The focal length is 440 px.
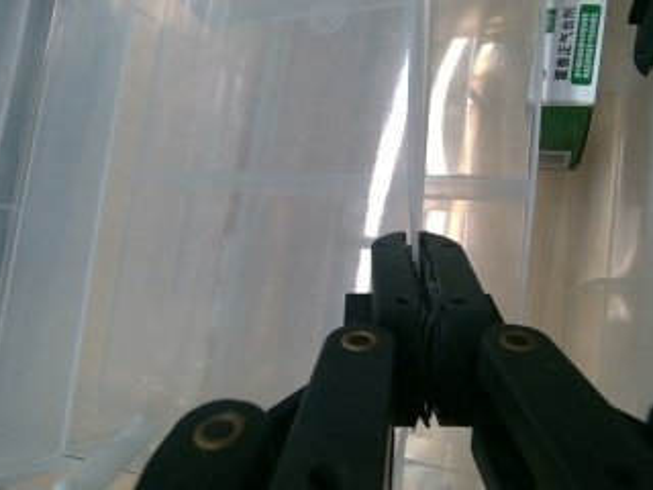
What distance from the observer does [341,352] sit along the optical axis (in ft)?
0.233

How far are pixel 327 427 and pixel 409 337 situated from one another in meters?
0.030

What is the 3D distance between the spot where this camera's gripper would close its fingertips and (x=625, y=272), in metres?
0.196

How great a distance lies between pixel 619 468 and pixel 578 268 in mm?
234

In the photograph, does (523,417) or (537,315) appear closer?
(523,417)

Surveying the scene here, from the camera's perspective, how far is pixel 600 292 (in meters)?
0.241

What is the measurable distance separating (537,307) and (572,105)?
127 millimetres

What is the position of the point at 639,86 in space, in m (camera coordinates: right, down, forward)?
(0.186, -0.094, 0.245)

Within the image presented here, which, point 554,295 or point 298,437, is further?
point 554,295

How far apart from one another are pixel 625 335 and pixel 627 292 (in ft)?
0.079

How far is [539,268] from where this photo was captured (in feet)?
0.844

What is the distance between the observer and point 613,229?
0.795 feet

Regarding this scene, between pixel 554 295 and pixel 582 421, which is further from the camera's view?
pixel 554 295

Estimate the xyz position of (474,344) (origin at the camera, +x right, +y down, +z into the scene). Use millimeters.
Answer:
(27, 18, 77)

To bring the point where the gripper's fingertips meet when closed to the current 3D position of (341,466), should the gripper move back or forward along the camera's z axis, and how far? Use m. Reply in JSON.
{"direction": "back", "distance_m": 0.062}

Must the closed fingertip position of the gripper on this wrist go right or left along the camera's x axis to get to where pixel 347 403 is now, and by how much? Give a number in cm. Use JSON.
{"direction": "left", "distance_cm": 1.7}

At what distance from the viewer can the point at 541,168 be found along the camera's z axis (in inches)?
10.34

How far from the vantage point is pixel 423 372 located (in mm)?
82

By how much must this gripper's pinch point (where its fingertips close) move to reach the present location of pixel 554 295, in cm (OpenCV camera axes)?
(11.5, 2.3, 14.0)

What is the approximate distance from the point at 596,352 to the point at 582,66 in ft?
0.518

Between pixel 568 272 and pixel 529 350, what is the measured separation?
0.214 meters

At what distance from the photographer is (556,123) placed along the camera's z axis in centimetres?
19.6

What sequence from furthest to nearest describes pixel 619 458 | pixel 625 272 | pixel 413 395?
pixel 625 272 → pixel 413 395 → pixel 619 458

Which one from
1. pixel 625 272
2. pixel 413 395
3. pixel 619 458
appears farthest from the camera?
pixel 625 272

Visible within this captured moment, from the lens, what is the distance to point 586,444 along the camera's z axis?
0.049 m

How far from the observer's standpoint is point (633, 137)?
24.3cm

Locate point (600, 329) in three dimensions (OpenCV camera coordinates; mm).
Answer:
(157, 49, 239)
